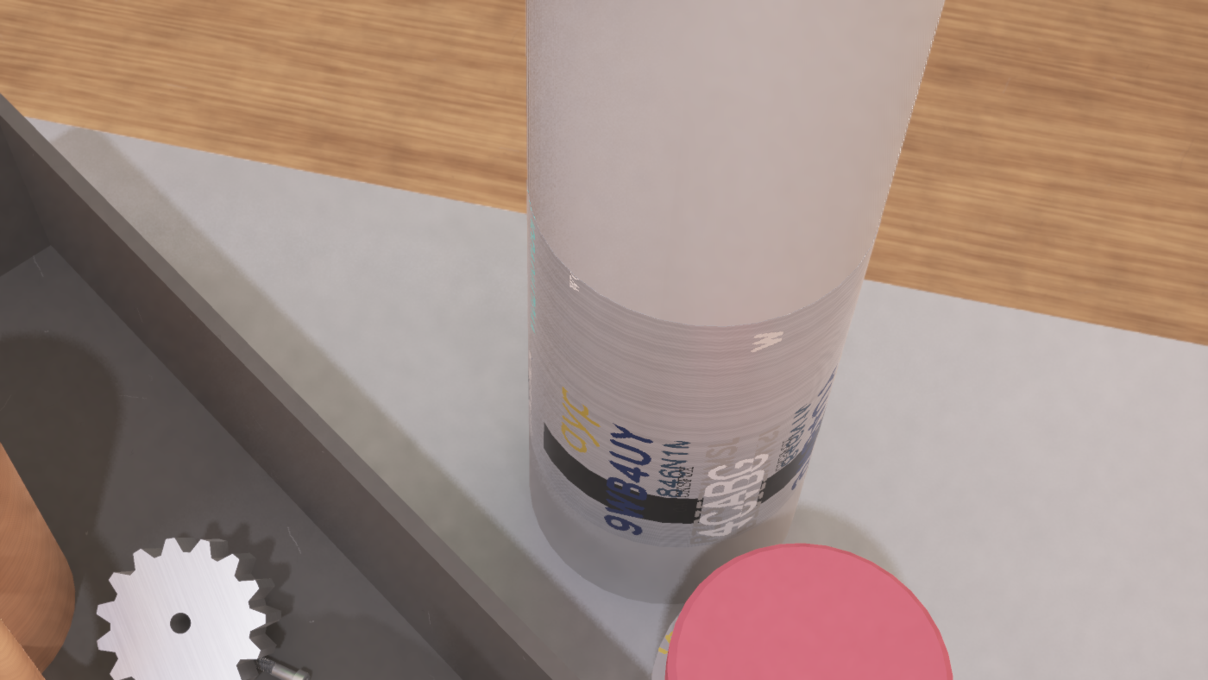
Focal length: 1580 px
[request] distance from the gear at pixel column 180, row 595 to pixel column 198, row 290?
[reply] approx 0.139 metres
[request] Give me the range from the camera to the gear at pixel column 180, row 595.
[reply] The camera is 0.452 metres from the gear at pixel column 180, row 595.
[request] Looking at this photo, what's the depth of the bolt at pixel column 279, row 670?
[reply] Around 0.470 metres.
[request] Which is closer: pixel column 636, row 408, pixel column 420, row 108?
[reply] The closer one is pixel column 636, row 408.
[request] What's the distance to pixel column 518, row 54 from the camera position?
[reply] Roughly 1.784 metres.
[request] Now find how far pixel column 516, row 173 is from the bolt at pixel column 279, row 670.
[reply] roughly 1.249 metres
